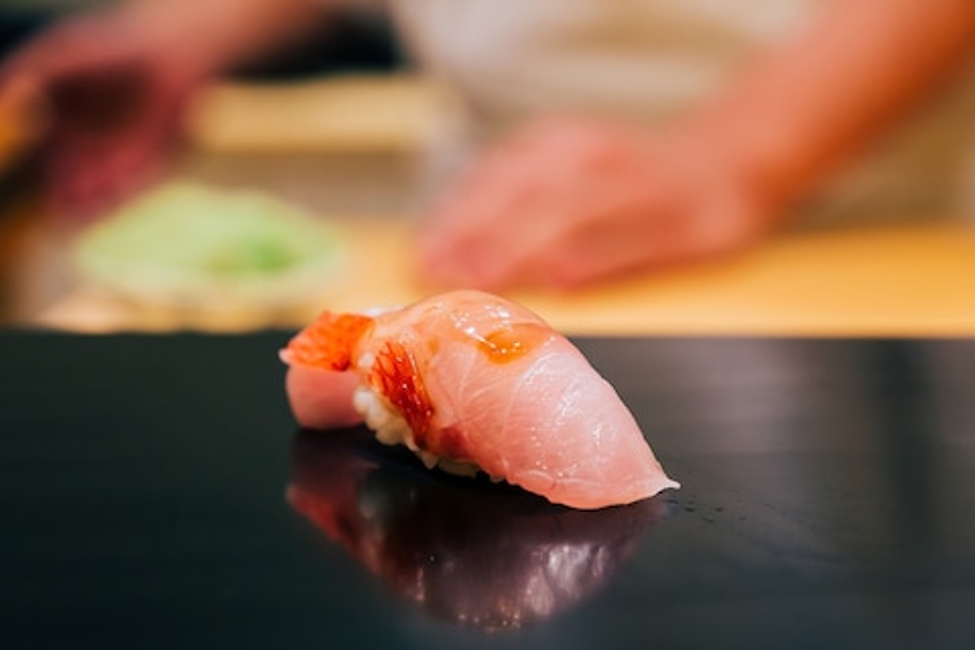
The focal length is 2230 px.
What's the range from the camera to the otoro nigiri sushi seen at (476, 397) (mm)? Approximately 353 mm.
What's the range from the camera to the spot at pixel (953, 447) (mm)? Approximately 371 mm.
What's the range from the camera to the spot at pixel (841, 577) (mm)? Approximately 330 mm.
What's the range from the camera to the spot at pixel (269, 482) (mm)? Approximately 357 mm.
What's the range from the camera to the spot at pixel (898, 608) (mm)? Approximately 323 mm.
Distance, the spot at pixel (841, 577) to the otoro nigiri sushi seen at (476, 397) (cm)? Approximately 6.6 cm.
